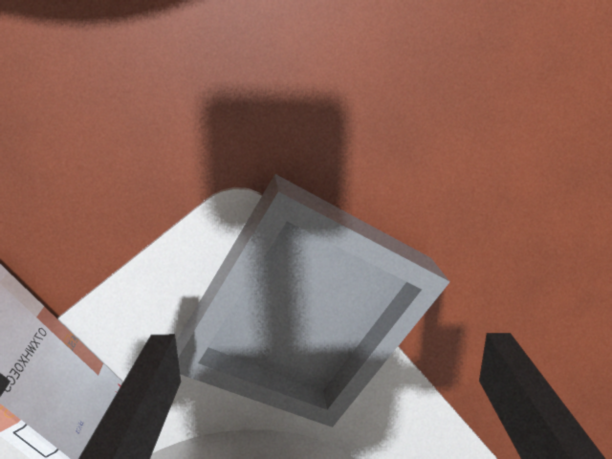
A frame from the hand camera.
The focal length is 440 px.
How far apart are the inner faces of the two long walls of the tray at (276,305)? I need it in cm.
6.1 cm
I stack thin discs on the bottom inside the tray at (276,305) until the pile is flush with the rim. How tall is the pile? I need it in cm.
1.1 cm
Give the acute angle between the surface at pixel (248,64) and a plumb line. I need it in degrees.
90 deg
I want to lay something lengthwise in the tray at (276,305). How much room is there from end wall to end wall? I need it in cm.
6.9 cm
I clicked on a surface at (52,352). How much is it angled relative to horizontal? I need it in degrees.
90 deg
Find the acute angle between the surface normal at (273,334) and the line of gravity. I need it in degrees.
0 deg
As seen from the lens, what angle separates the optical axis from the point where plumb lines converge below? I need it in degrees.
26 deg
